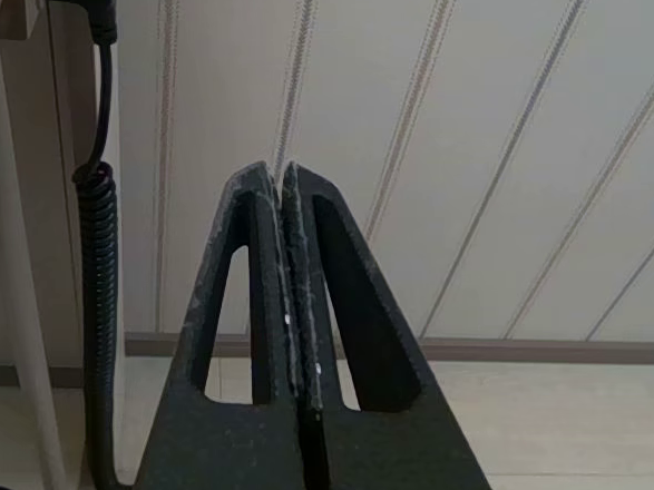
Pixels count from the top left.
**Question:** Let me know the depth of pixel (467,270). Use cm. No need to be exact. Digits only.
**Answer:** 94

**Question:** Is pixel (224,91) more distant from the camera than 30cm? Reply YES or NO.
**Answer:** YES

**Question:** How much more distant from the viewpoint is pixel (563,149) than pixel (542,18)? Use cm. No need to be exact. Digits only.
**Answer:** 14

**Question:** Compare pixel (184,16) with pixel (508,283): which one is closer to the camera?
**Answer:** pixel (184,16)

